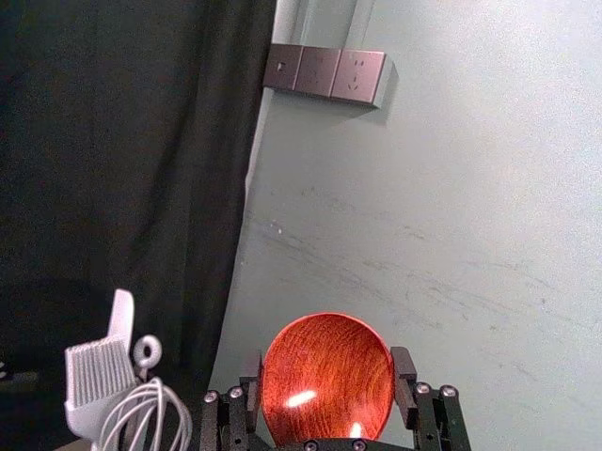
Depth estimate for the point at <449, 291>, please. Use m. About 0.630 m.
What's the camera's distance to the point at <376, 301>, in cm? About 70.5 cm.
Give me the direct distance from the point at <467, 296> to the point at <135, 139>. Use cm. About 67.3 cm.
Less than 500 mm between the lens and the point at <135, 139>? No.
